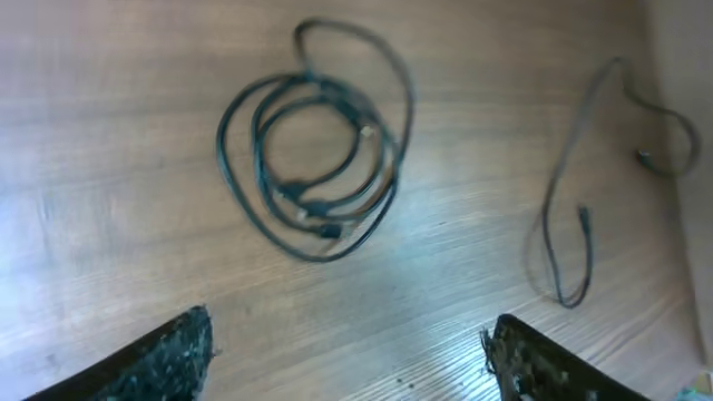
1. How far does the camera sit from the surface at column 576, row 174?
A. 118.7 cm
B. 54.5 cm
B
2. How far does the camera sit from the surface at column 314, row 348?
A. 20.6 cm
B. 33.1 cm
B
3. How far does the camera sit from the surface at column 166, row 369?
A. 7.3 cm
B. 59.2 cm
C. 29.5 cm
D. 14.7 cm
A
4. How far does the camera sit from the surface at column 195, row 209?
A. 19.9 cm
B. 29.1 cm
B
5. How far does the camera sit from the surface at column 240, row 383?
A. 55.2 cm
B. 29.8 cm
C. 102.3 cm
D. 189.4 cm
B
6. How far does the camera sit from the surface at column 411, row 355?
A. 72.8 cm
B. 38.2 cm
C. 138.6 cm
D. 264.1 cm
B
